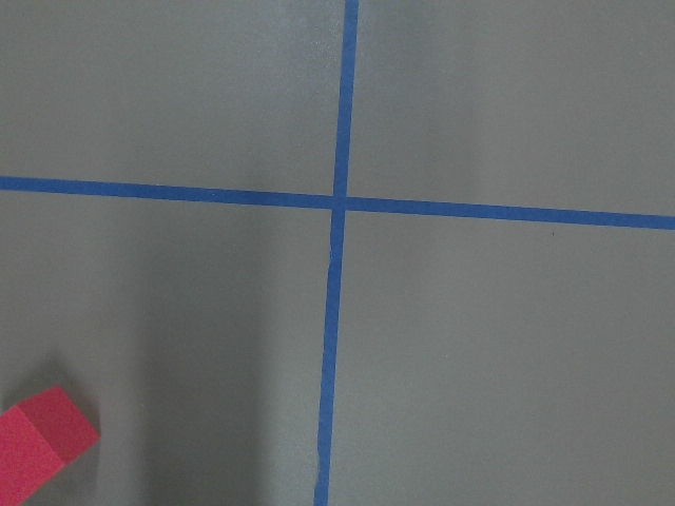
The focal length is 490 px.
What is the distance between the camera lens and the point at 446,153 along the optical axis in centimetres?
35.5

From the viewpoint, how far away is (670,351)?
0.35 metres

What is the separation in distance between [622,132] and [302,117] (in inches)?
9.29

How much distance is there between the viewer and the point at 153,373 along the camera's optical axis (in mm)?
349

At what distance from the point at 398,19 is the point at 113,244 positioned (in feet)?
0.86

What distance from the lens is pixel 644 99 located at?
0.36 m

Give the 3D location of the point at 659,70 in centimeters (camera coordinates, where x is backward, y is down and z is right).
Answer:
(-35.9, -13.4, 23.9)

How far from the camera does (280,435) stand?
0.35 m

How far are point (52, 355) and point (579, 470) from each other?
0.39 meters

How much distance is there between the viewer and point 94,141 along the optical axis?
13.82 inches

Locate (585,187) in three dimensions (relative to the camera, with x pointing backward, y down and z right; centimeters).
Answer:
(-35.7, -4.7, 18.2)

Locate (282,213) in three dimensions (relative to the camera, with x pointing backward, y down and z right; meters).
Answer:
(-0.353, -0.027, -0.040)

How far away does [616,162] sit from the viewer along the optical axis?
357 millimetres

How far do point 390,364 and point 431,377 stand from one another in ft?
0.10

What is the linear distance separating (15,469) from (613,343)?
0.41 metres

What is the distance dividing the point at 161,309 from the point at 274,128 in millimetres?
154

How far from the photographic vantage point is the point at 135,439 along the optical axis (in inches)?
13.68

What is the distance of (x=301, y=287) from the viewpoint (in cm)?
35.2
